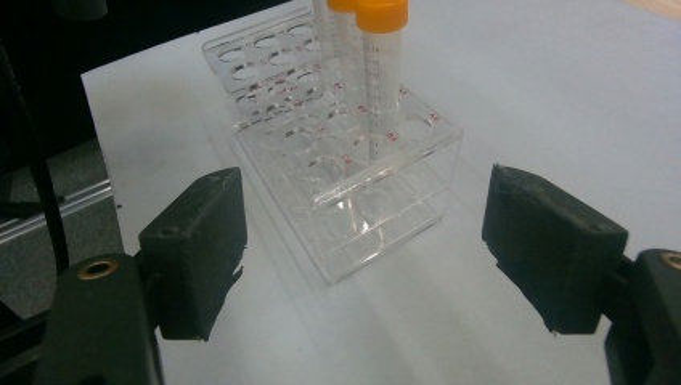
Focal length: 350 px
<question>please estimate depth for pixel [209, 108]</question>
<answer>Close to 300 mm.</answer>
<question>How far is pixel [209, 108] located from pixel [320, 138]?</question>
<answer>175 mm</answer>
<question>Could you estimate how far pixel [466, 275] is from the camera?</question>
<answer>Somewhere near 189 mm.</answer>
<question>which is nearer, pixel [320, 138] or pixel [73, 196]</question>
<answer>Pixel [320, 138].</answer>
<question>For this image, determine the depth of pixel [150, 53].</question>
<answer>364 mm.</answer>
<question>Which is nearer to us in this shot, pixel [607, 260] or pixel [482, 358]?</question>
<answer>Closer: pixel [607, 260]</answer>
